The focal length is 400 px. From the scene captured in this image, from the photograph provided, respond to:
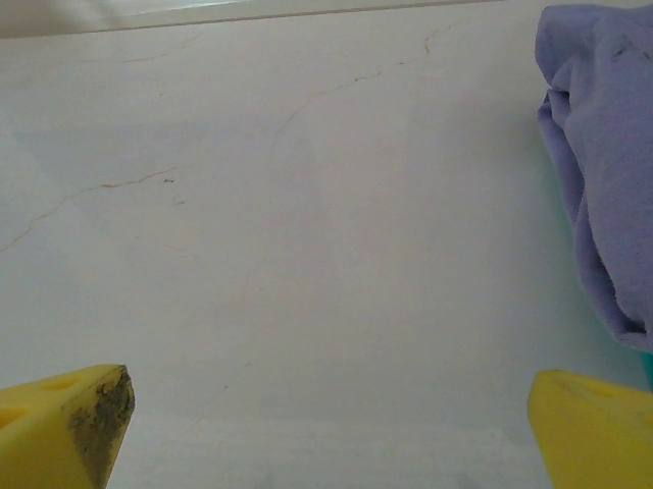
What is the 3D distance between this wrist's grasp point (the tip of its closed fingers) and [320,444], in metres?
0.07

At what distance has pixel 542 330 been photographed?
0.532 ft

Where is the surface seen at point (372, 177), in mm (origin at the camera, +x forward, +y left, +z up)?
(229, -28, 38)

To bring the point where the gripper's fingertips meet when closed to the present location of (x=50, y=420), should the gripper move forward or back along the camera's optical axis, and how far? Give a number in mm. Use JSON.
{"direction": "back", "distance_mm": 25}

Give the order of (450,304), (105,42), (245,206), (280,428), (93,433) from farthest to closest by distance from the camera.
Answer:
(105,42)
(245,206)
(450,304)
(280,428)
(93,433)

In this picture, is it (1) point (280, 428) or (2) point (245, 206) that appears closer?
(1) point (280, 428)

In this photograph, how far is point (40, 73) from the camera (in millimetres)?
364

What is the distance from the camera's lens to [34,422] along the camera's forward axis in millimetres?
66

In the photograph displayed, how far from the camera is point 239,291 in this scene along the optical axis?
19.1 cm

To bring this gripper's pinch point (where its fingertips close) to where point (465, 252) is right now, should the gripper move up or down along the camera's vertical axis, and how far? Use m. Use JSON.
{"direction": "up", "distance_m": 0.030}

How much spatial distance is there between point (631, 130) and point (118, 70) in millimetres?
376

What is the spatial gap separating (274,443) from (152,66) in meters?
0.33

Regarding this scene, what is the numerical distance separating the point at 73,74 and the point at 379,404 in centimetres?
38.4

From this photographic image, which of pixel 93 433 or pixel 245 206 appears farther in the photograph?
pixel 245 206

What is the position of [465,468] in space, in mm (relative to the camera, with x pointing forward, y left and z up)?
(136, -48, -77)

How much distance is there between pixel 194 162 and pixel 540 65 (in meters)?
0.20

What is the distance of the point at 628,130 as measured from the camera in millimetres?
128

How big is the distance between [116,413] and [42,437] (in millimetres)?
23

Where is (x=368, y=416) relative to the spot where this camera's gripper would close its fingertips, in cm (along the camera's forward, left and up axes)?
(5.6, -1.5, -3.1)

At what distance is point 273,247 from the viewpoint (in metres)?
0.21

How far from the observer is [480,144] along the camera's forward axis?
0.24 metres

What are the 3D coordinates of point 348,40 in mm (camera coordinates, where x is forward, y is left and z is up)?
(334, -20, 172)

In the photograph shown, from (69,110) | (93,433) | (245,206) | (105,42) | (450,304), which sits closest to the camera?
(93,433)

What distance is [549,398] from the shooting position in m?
0.09

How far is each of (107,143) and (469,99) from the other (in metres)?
0.25

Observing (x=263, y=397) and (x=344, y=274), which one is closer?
(x=263, y=397)

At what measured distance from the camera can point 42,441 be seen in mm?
67
